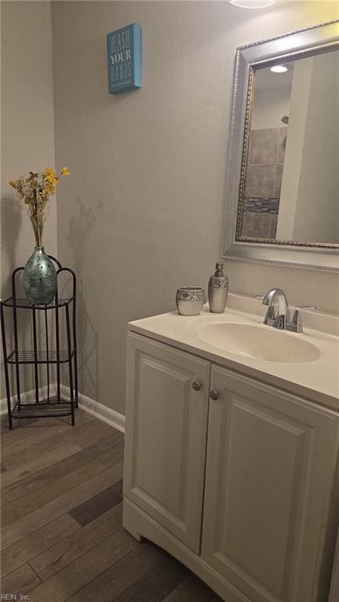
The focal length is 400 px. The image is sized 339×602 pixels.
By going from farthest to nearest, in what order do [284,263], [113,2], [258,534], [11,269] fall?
[11,269]
[113,2]
[284,263]
[258,534]

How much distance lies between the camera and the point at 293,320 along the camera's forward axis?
4.34 feet

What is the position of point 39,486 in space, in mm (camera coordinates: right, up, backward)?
(-573, -817, -1751)

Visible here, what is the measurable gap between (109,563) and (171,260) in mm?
1192

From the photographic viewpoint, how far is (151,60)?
1.74 m

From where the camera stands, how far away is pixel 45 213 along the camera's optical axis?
2283 millimetres

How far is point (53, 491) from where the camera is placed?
1.72 metres

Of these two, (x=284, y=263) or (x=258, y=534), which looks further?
(x=284, y=263)

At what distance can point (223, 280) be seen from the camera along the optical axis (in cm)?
149

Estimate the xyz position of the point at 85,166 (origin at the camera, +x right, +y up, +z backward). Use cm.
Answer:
(-45, 73, -213)

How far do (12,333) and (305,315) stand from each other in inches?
66.3

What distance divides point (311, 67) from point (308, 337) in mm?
872

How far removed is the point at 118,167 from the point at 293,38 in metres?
0.96

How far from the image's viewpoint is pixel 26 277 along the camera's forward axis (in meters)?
2.02

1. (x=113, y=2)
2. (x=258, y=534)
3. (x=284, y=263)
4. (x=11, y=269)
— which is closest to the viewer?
(x=258, y=534)

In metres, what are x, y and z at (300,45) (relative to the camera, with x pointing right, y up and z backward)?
(0.42, 0.83, -1.28)

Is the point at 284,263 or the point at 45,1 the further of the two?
the point at 45,1

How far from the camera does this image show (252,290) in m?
1.53

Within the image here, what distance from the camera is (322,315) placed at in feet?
4.31

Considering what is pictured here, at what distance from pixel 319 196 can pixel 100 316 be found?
1.33m

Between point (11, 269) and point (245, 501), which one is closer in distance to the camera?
point (245, 501)

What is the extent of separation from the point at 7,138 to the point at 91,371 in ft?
4.47

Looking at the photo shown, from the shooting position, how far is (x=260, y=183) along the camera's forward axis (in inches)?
56.9
